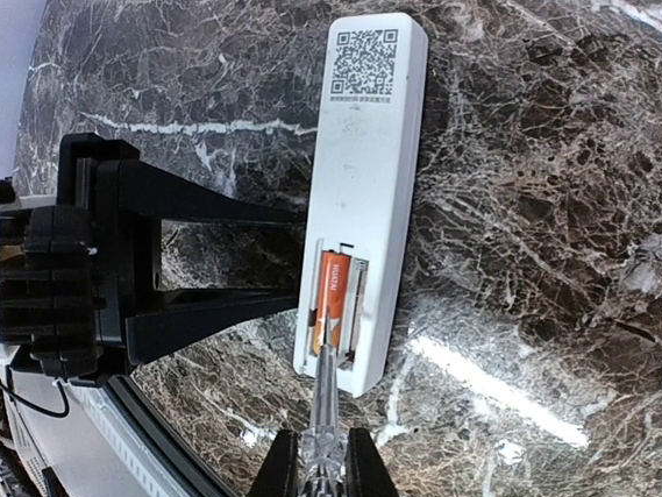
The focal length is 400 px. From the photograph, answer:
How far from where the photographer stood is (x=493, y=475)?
14.4 cm

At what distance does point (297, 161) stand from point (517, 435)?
15.3cm

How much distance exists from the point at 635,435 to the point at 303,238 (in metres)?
0.168

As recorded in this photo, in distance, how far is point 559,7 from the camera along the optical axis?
11.2cm

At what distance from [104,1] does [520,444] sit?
1.459ft

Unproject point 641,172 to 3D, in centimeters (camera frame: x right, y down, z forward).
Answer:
(10.6, -2.5, 10.6)

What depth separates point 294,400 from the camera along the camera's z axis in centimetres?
19.7

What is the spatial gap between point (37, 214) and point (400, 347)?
0.140 meters

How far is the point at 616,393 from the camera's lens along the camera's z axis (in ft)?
0.379

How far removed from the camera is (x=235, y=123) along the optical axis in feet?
0.654

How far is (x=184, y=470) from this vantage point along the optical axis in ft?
0.885

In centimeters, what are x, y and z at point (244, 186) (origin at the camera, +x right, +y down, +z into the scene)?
(-4.4, -3.2, 20.0)

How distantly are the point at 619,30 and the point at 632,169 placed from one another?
0.050m

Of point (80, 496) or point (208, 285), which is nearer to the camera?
point (208, 285)

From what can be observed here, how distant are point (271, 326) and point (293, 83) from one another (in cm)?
12.1

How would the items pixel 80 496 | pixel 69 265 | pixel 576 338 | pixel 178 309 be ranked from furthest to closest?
pixel 80 496, pixel 178 309, pixel 576 338, pixel 69 265

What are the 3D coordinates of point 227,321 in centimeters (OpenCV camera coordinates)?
(-4.1, 2.9, 15.3)

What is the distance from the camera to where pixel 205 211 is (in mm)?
145

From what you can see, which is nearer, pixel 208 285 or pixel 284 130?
pixel 284 130

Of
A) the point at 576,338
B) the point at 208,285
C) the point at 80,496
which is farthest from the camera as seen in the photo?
the point at 80,496

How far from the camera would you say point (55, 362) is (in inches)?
2.43

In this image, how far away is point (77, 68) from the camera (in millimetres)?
310

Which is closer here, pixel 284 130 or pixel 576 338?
pixel 576 338
